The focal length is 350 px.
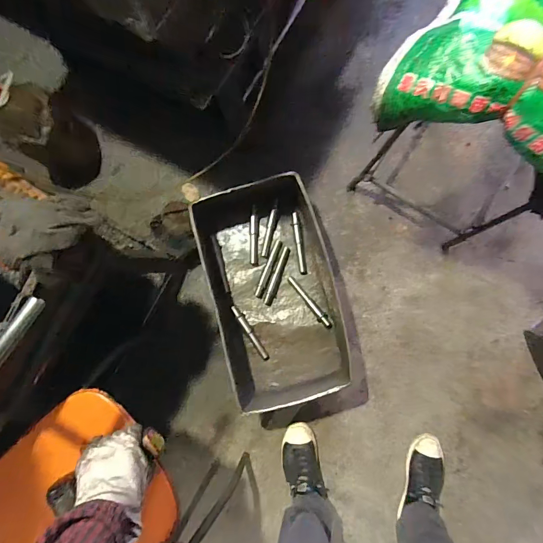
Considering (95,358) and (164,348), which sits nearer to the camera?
(95,358)

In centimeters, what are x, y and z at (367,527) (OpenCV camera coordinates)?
(29.0, 77.4, 106.5)

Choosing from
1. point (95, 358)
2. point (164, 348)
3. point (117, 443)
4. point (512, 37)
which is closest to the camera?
point (512, 37)

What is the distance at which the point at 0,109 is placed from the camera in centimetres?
87.0

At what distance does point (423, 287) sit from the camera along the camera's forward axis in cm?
109.4

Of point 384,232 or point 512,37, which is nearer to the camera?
point 512,37

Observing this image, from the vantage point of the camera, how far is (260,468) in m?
1.090

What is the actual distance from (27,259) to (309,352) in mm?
776

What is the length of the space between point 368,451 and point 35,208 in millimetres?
1061

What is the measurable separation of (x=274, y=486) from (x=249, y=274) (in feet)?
2.150

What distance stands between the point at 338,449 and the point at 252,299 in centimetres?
53.2

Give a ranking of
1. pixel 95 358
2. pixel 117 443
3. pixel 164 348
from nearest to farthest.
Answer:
pixel 117 443, pixel 95 358, pixel 164 348

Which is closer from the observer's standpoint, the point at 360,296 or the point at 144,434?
the point at 144,434

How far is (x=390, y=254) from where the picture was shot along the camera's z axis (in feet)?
3.621

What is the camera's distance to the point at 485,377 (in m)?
1.076

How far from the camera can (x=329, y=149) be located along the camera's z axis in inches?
45.51

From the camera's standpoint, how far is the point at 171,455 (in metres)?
1.080

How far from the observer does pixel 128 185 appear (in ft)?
3.855

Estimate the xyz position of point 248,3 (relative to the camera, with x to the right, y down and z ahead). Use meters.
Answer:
(-0.046, -0.537, 0.707)

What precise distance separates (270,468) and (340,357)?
0.412m

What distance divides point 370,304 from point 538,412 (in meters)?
0.610

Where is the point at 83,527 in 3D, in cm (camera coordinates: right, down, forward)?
(-23.7, 32.4, 44.6)

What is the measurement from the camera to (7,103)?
0.867m
